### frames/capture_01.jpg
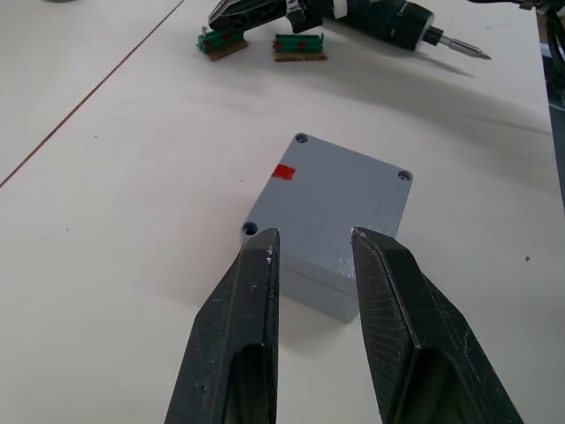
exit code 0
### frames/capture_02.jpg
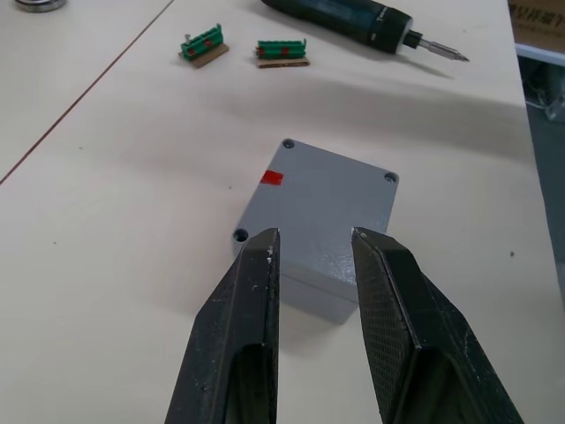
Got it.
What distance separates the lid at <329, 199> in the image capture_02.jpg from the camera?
18.0 cm.
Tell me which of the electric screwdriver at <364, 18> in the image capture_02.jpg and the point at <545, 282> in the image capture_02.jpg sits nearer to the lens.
The point at <545, 282> in the image capture_02.jpg.
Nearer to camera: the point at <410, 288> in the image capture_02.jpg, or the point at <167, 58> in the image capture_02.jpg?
The point at <410, 288> in the image capture_02.jpg.
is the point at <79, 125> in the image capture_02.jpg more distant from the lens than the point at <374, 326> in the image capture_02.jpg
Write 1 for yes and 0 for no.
1
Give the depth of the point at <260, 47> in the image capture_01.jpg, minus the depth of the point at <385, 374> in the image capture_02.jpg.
27.9 cm.
